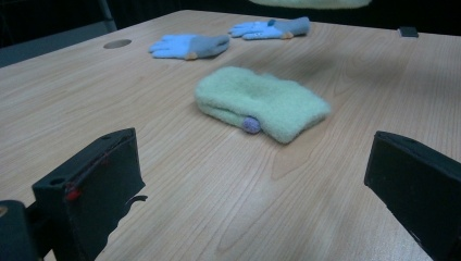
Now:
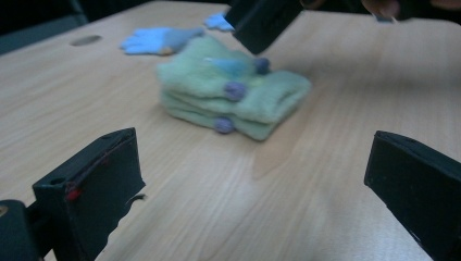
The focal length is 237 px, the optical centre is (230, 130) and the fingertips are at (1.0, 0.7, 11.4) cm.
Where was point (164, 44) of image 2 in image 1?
[190, 49]
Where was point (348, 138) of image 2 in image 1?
[368, 146]
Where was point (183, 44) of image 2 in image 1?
[207, 49]
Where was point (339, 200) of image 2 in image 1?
[357, 204]
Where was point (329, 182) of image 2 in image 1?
[347, 186]
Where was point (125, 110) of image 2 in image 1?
[153, 108]
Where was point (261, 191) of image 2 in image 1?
[279, 191]
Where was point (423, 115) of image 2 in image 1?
[447, 129]
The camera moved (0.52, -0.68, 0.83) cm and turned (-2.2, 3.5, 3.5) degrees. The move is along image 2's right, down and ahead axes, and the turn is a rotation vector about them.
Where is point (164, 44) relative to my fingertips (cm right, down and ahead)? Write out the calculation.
Match in image 1: (190, 49)
Lens distortion: small
Without the rotation = (190, 49) rotated by (2.2, -3.5, -3.5) degrees = (169, 41)
Parallax in x = 169 - 164 = 5 px, too small to triangulate
Depth by eye ≈ 32.8 cm
Right of the camera ≈ -9.2 cm
Down from the camera ≈ -12.1 cm
Offset = (right, down, depth) - fingertips = (-9.2, -12.1, 32.8) - (1.0, 0.7, 11.4) = (-10.2, -12.8, 21.4) cm
Between the fingers? no
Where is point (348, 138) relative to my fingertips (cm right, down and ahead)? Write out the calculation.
Match in image 1: (368, 146)
Lens distortion: small
Without the rotation = (368, 146) rotated by (2.2, -3.5, -3.5) degrees = (350, 129)
Parallax in y = 129 - 138 = -9 px, too small to triangulate
Depth by eye ≈ 17.9 cm
Right of the camera = (x - centre x) · depth / focal length = (348 - 230) · 17.9 / 237 = 8.9 cm
Down from the camera = (y - centre y) · depth / focal length = (138 - 130) · 17.9 / 237 = 0.6 cm
Offset = (right, down, depth) - fingertips = (8.9, 0.6, 17.9) - (1.0, 0.7, 11.4) = (7.9, -0.1, 6.5) cm
Between the fingers? no
